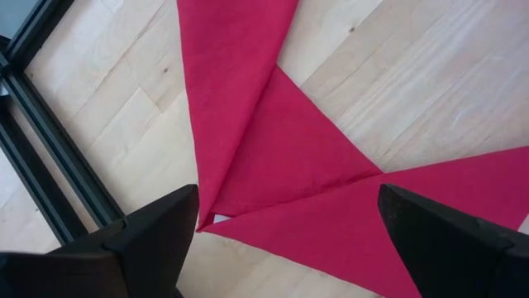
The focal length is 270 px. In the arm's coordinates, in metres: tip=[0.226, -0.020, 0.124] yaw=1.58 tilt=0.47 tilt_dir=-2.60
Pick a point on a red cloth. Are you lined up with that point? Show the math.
Red cloth: at (289, 179)
Spot straight below the gripper: (316, 180)
Gap right in the picture ≈ -0.024 m
Gap up in the picture ≈ 0.001 m
Picture right, in the arm's axes = (cos(yaw), sin(yaw)) = (cos(1.58), sin(1.58)) = (-0.009, 1.000)
Picture up, in the arm's axes = (-sin(yaw), cos(yaw)) = (-1.000, -0.009)
Move = gap right × picture right + gap up × picture up = -0.024 × (-0.009, 1.000) + 0.001 × (-1.000, -0.009) = (-0.001, -0.024) m
New position = tip + move = (0.226, -0.020) + (-0.001, -0.024) = (0.225, -0.044) m
Distance to move = √((-0.001)² + (-0.024)²) = 0.024 m
Lined up (within 0.02 m)? 0.024 ≥ 0.02, so no
